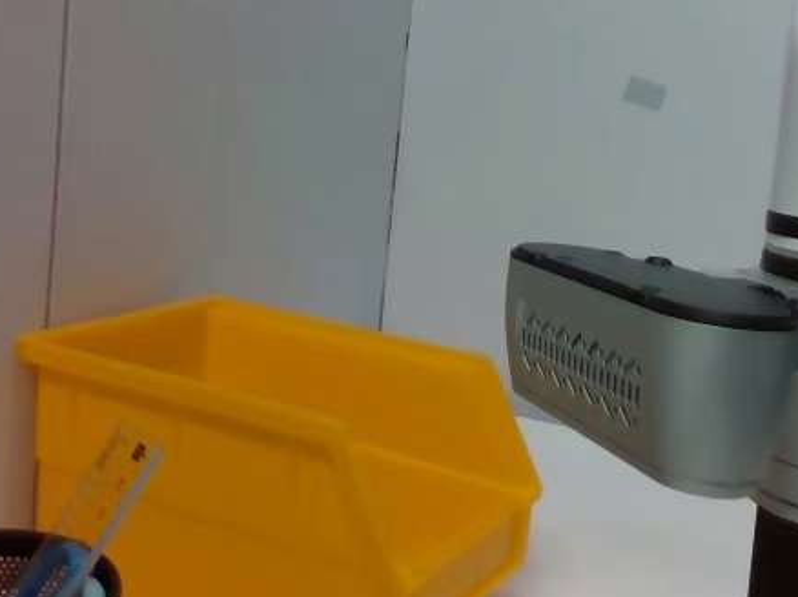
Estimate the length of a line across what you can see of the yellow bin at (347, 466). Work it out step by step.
Real size ~ 23.2 cm
Edges: (37, 453), (527, 453)
Size in the image = 527 - 37 = 490 px
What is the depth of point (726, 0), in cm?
81.1
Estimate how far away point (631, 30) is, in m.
0.834
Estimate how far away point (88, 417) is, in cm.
50.6
